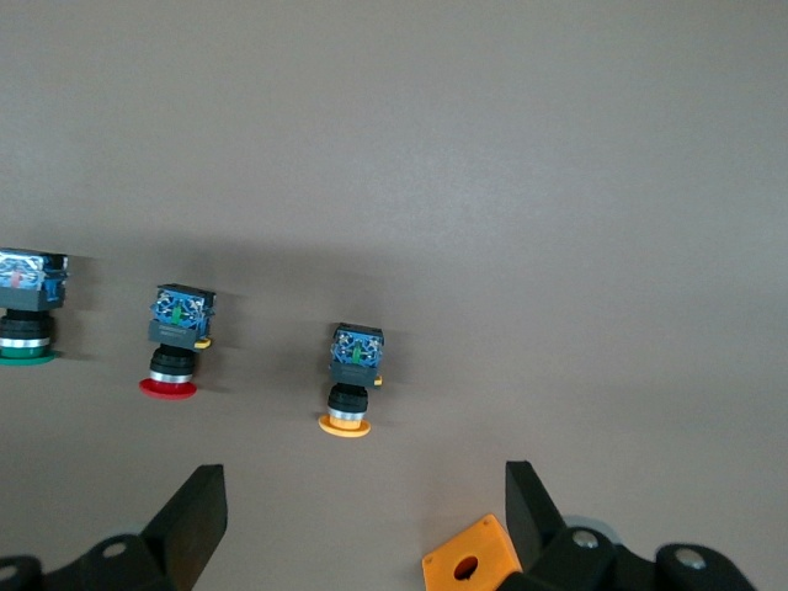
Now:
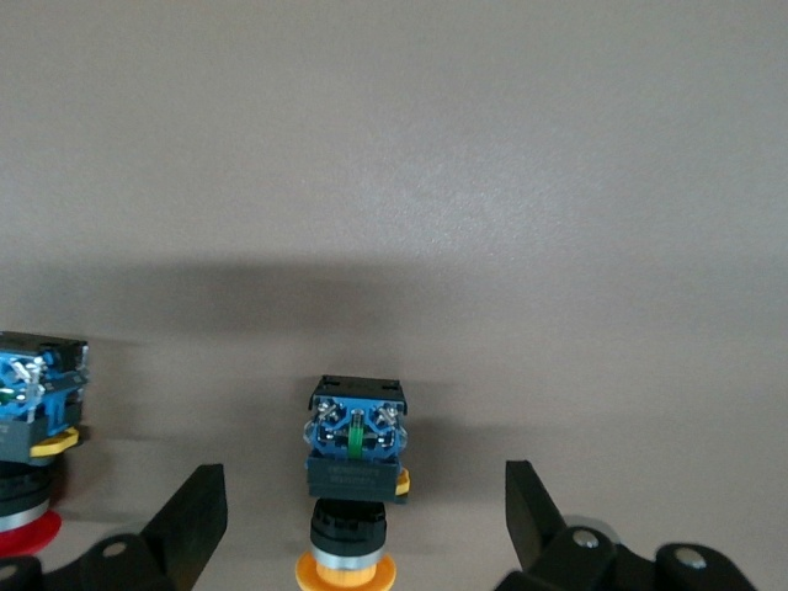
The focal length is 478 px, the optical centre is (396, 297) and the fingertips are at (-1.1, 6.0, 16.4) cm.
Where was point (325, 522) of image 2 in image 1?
[337, 395]
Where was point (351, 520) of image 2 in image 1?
[350, 394]
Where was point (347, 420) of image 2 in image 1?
[353, 344]
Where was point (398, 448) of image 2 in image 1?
[377, 361]
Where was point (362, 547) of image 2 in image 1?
[354, 409]
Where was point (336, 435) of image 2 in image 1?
[347, 351]
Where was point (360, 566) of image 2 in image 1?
[352, 419]
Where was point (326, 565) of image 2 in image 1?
[335, 416]
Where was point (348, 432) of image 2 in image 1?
[353, 350]
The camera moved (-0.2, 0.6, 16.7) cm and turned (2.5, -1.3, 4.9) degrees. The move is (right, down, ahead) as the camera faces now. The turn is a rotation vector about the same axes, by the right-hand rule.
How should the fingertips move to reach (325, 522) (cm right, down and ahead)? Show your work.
Match in image 1: (337, 395)
Lens distortion: small
Without the rotation = (337, 395) rotated by (-2.5, 1.3, -4.9) degrees = (357, 421)
Parallax in y = 421 - 522 = -101 px
Pixels from centre = 421 - 297 = 124 px
Depth = (focal length * move down - pixels from centre * move ahead) / parallax = (478 * 0.6 - 124 * 16.7) / (-101) = (286.8 - 2070.8) / (-101) = -1784 / (-101) = 17.7 cm
Right of the camera = (x - centre x) * depth / focal length = (325 - 396) * 17.7 / 478 = -2.6 cm
Down from the camera = (y - centre y) * depth / focal length = (522 - 297) * 17.7 / 478 = 8.3 cm
Offset = (right, down, depth) - fingertips = (-2.6, 8.3, 17.7) - (-1.1, 6.0, 16.4) = (-1.5, 2.3, 1.3) cm
Would the fingertips close on that exact spot? no
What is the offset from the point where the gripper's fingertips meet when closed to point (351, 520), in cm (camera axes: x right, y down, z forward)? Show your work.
Match in image 1: (350, 394)
Lens distortion: small
Without the rotation = (350, 394) rotated by (-2.5, 1.3, -4.9) degrees = (370, 419)
Parallax in y = 419 - 520 = -101 px
Pixels from centre = 419 - 297 = 122 px
Depth = (focal length * move down - pixels from centre * move ahead) / parallax = (478 * 0.6 - 122 * 16.7) / (-101) = (286.8 - 2037.4) / (-101) = -1750.6 / (-101) = 17.3 cm
Right of the camera = (x - centre x) * depth / focal length = (351 - 396) * 17.3 / 478 = -1.6 cm
Down from the camera = (y - centre y) * depth / focal length = (520 - 297) * 17.3 / 478 = 8.1 cm
Offset = (right, down, depth) - fingertips = (-1.6, 8.1, 17.3) - (-1.1, 6.0, 16.4) = (-0.5, 2.1, 0.9) cm
Would the fingertips close on that exact spot? no
